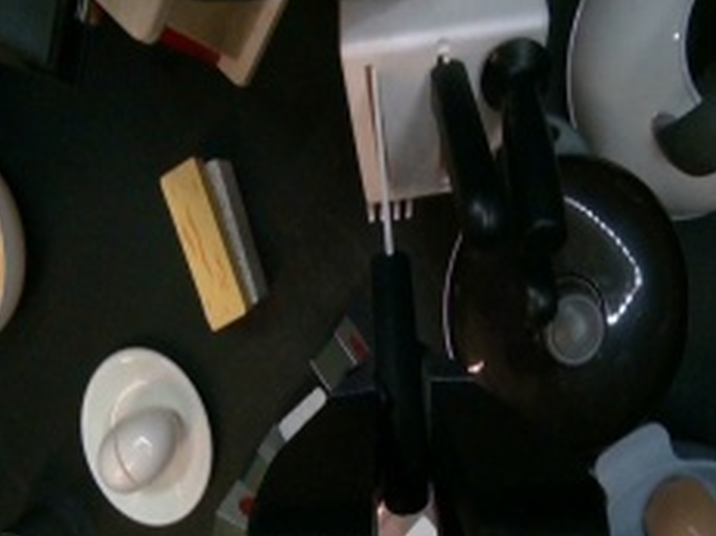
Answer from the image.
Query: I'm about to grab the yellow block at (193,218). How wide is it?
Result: Approx. 25mm.
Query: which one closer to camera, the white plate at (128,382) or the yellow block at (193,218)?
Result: The yellow block.
